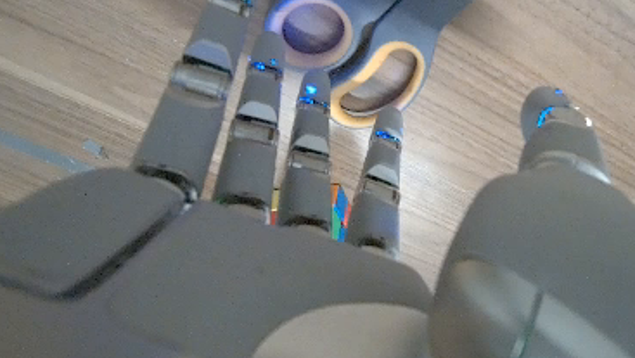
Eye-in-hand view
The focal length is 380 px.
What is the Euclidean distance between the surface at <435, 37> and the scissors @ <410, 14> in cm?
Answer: 1.6
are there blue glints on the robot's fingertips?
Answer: Yes, there are blue glints.
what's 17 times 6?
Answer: 17 times 6 is 102.
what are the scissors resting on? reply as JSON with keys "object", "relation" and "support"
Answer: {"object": "scissors", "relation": "on", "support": "wood-grain surface"}
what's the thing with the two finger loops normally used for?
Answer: It's normally used for cutting things like paper or fabric.
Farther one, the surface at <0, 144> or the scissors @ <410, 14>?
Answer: surface at <0, 144>
